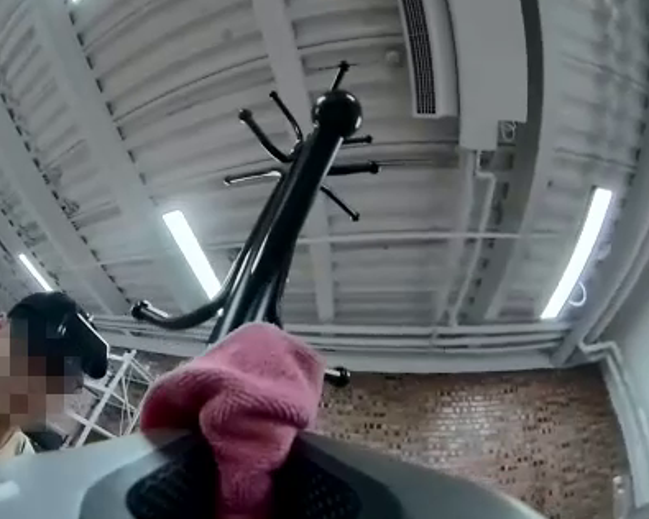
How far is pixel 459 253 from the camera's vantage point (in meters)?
2.049

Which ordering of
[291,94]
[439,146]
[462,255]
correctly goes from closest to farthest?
[291,94] < [439,146] < [462,255]

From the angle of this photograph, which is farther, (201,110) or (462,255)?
(462,255)

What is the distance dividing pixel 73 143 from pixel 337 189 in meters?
2.778

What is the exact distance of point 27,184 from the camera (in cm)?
160.6

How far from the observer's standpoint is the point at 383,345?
8.274 ft

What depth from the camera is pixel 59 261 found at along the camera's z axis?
2.476 meters

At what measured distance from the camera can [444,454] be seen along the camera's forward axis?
6.159 feet

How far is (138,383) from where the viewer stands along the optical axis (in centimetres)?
256.5

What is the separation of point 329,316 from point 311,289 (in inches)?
13.74

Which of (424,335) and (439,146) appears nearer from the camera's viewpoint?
(439,146)

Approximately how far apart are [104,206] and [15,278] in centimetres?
339.9

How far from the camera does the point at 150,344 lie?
2.979m

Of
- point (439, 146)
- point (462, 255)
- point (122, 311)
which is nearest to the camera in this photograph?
point (439, 146)

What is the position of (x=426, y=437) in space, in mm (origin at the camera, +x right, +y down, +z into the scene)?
(1054, 1586, 2018)

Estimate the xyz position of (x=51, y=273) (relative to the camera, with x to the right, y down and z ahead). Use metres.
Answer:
(-4.619, 0.054, 2.639)

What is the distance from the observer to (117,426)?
2013 millimetres

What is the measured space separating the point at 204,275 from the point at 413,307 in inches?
89.05

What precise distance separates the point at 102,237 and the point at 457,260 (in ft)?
12.942

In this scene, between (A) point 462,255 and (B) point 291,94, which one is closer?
(B) point 291,94

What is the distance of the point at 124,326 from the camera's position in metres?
3.042

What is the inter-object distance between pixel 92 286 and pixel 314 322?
324.7 cm

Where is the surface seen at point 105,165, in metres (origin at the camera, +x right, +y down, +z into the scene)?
(-1.909, -0.976, 1.674)
